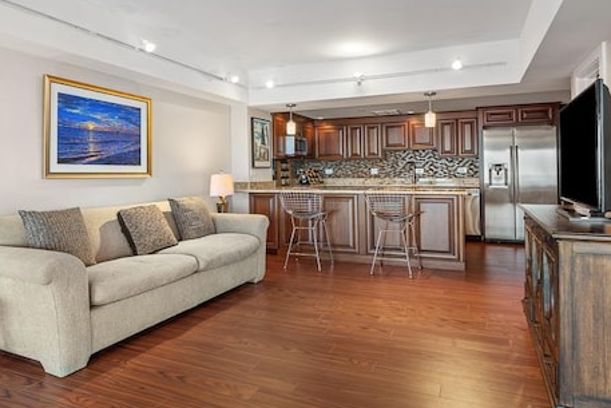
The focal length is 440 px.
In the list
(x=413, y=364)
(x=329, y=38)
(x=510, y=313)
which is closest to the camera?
(x=413, y=364)

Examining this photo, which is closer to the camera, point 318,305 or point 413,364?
point 413,364

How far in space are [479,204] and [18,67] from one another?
6.34 m

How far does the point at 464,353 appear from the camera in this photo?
2761 mm

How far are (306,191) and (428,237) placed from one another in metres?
1.52

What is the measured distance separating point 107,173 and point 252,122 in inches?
102

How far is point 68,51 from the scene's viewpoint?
3.17 metres

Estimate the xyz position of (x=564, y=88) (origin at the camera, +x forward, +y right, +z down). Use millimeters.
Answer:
(5230, 3007, -1346)

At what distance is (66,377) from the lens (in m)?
2.41

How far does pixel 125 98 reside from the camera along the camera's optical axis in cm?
410

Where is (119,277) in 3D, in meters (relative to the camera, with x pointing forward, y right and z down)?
(2.81, -1.21, 0.48)

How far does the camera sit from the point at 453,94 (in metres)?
5.30

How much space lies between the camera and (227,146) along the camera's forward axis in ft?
19.7

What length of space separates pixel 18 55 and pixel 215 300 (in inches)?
98.9

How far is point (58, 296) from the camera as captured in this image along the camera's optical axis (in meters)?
2.38

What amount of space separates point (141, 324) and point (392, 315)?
1.87 meters

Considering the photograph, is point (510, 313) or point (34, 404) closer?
point (34, 404)

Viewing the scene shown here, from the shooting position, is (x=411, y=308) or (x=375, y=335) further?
(x=411, y=308)

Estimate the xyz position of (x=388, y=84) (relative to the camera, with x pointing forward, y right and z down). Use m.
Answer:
(5.17, 0.97, -1.41)

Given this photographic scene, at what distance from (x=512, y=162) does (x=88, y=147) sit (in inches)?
227

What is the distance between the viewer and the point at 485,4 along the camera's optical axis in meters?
3.63

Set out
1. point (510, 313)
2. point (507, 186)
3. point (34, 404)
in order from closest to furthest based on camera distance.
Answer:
point (34, 404)
point (510, 313)
point (507, 186)

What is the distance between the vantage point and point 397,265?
17.3 feet
